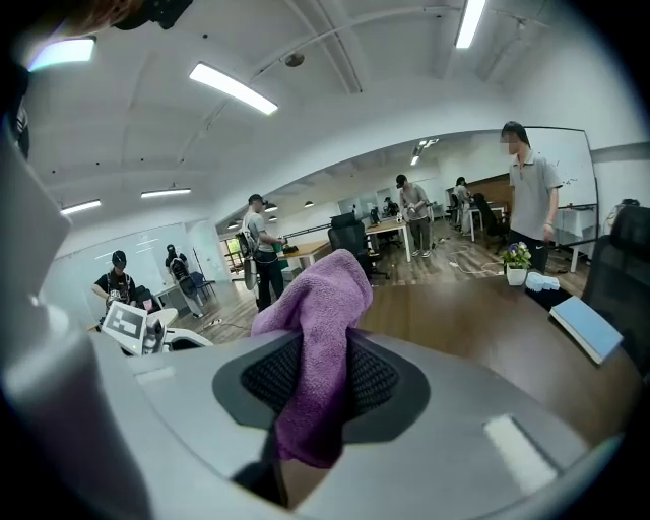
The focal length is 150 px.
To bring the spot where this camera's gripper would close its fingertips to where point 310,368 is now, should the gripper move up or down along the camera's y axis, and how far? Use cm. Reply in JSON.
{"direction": "down", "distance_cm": 2.5}

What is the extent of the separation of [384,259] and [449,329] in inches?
120.86

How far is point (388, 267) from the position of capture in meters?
2.765

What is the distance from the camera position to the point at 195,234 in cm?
413.2

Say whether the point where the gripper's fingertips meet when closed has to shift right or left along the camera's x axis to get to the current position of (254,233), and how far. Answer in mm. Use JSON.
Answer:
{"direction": "left", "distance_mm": 930}

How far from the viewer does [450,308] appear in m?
0.401

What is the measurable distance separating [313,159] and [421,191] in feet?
7.260

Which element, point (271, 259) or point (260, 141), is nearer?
point (271, 259)

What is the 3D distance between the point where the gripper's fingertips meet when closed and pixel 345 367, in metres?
0.037

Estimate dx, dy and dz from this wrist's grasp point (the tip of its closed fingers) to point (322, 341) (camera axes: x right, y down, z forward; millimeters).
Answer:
(5, 5, -12)

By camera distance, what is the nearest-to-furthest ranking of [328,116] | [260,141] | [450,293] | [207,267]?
[450,293]
[328,116]
[260,141]
[207,267]

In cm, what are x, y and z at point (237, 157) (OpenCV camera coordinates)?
(-239.1, -261.5, 345.8)

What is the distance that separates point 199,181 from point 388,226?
5.697 metres

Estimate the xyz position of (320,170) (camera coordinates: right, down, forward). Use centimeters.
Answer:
(-9.1, -165.8, 282.4)

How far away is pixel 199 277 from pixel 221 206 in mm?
2309

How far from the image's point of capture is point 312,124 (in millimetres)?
2537

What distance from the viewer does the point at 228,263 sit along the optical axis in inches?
196.46

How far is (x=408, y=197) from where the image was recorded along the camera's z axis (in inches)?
105.08

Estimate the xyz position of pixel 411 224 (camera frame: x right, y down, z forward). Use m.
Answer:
(1.813, -0.606, 2.943)

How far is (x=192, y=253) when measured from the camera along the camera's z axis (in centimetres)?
389.1

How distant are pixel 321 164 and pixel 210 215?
4245 millimetres

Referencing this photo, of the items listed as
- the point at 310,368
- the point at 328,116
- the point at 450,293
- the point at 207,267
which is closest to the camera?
the point at 310,368

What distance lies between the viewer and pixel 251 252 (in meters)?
1.999

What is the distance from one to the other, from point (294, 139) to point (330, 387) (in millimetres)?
3739

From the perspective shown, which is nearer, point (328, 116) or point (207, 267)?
point (328, 116)

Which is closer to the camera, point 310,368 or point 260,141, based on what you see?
point 310,368

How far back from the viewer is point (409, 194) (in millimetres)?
2636
